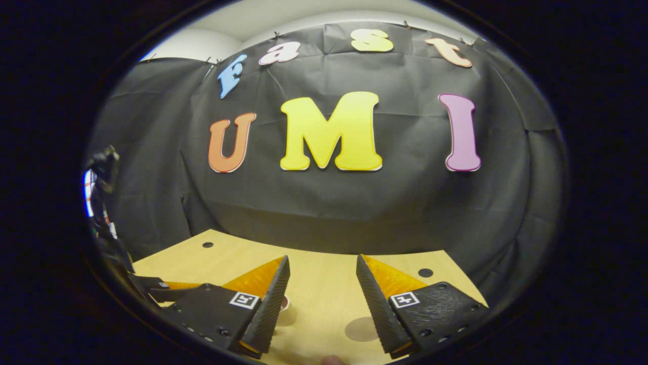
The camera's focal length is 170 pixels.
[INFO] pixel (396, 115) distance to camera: 45 centimeters.
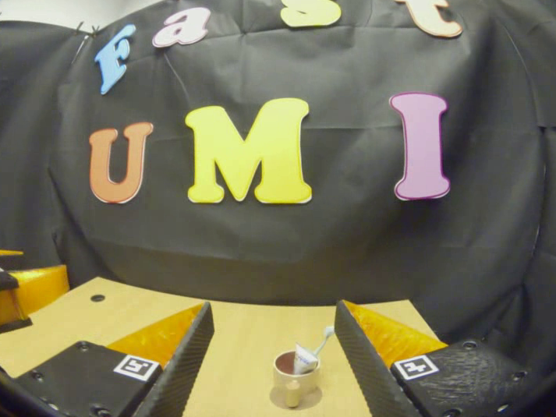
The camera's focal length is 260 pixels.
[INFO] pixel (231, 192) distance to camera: 66 centimeters.
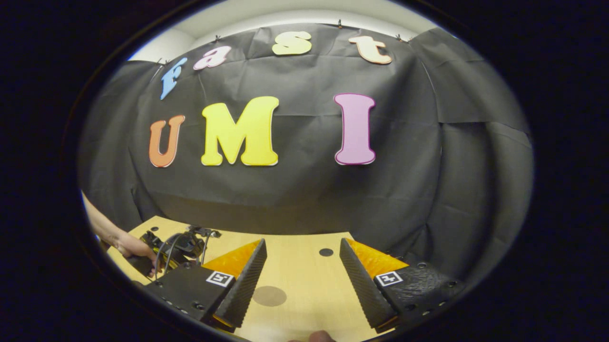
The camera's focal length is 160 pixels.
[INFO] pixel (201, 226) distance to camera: 55 centimeters.
